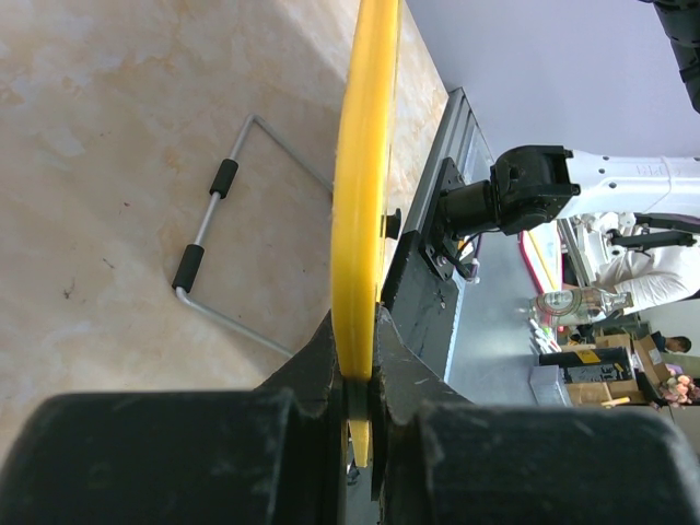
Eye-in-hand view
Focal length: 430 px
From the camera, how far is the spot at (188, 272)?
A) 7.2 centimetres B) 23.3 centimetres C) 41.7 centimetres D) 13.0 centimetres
B
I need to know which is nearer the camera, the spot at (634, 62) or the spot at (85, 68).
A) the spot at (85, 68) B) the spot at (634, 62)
A
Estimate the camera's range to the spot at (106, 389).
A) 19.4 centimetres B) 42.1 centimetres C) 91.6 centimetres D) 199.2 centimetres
A
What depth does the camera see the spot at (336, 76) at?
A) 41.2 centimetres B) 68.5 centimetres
A
